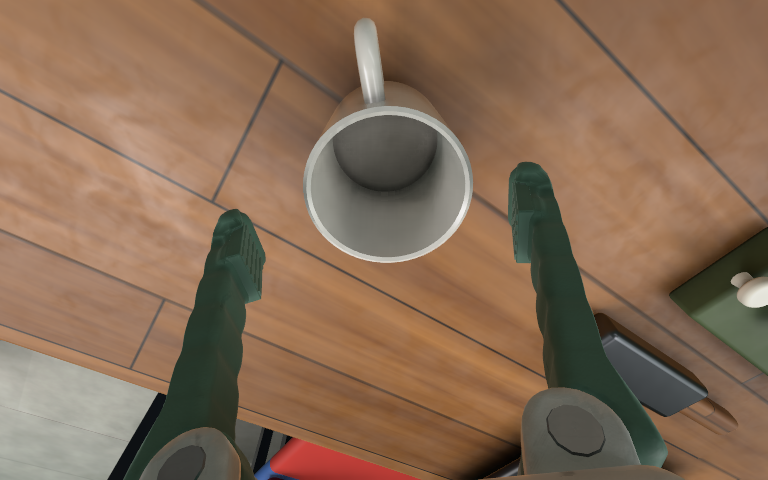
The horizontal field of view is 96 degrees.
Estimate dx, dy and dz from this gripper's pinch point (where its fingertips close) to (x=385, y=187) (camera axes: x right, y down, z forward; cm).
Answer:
(0.3, -2.9, 10.4)

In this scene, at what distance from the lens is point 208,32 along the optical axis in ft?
0.745

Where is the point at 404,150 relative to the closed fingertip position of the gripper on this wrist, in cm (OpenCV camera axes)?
(1.8, -5.5, 8.8)

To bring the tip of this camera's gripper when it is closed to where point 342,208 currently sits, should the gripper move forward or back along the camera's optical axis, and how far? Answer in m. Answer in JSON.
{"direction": "forward", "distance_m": 0.056}

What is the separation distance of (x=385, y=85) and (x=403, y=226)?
0.090 meters

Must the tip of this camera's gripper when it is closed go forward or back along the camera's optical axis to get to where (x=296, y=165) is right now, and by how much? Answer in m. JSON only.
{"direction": "forward", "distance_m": 0.100}

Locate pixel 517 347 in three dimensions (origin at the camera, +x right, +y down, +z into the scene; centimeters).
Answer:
(15.0, 12.1, 39.4)

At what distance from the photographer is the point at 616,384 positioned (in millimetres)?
72

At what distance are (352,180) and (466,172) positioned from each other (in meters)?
0.119

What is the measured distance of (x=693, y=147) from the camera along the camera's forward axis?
27.3cm

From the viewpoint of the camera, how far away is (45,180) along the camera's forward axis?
28.0 cm

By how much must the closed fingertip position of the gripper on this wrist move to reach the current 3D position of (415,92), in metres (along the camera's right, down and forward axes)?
(0.022, -0.082, 0.048)

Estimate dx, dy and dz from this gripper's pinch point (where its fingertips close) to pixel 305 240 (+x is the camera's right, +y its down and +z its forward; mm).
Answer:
(-68, 13, 137)

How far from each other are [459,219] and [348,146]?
0.371 feet

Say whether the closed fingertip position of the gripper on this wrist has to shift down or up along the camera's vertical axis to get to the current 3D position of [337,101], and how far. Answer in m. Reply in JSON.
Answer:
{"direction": "up", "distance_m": 0.086}

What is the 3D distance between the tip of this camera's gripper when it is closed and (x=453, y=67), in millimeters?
133

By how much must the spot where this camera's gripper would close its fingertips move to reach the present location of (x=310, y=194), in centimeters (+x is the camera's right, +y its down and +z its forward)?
(-3.7, -1.1, 0.9)

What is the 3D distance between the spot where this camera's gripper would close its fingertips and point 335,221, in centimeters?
4.6

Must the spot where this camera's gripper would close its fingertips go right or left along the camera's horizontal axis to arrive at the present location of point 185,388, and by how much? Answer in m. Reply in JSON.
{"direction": "left", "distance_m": 0.049}

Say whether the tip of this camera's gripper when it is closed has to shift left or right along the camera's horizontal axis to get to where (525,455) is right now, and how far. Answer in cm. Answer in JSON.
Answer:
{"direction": "right", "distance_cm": 2.7}
